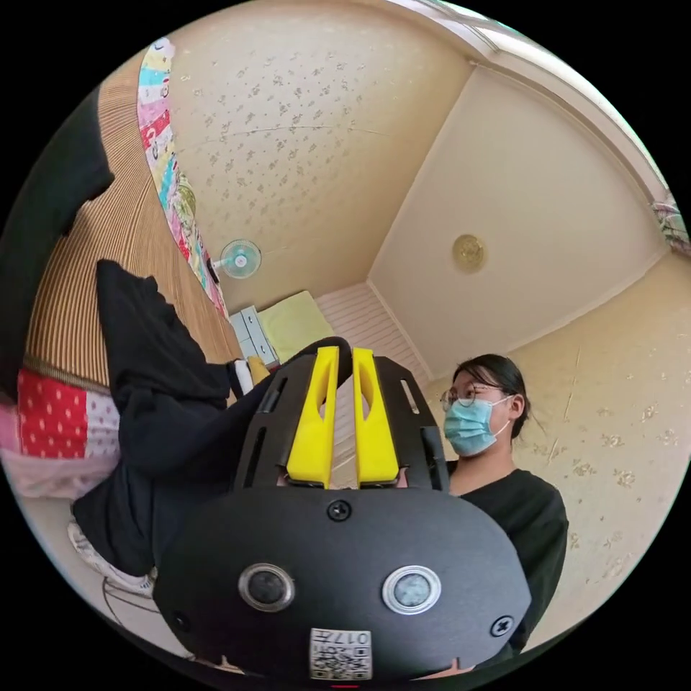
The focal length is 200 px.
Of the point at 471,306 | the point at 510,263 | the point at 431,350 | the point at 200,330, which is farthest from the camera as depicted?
the point at 431,350

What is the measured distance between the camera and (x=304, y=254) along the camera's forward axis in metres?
2.938

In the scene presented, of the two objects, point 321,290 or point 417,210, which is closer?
point 417,210

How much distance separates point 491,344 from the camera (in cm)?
279.2

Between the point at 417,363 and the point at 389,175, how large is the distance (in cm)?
364.5

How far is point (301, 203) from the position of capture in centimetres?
207.4

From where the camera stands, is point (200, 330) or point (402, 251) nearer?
point (200, 330)

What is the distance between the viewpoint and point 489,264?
7.589 feet

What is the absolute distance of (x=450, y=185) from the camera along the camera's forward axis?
207.6 centimetres

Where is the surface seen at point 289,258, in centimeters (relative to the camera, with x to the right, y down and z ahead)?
(-92.2, -146.2, 283.5)

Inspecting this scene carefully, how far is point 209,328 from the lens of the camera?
1071 millimetres

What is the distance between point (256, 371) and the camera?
1.143 meters

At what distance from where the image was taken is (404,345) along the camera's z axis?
4.413 meters

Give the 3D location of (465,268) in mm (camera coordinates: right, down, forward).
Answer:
(1782, -1307, 2655)

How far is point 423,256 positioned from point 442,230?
23.33 inches

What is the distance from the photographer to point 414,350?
4.409 metres

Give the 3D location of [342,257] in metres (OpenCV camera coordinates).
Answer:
(-0.122, -1.759, 3.475)

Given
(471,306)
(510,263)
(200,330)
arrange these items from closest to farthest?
(200,330) → (510,263) → (471,306)

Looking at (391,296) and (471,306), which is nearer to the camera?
(471,306)

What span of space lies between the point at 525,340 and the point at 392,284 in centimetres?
275.8

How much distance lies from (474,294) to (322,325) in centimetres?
265.7

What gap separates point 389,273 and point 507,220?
8.248 feet

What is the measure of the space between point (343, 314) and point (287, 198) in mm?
2609
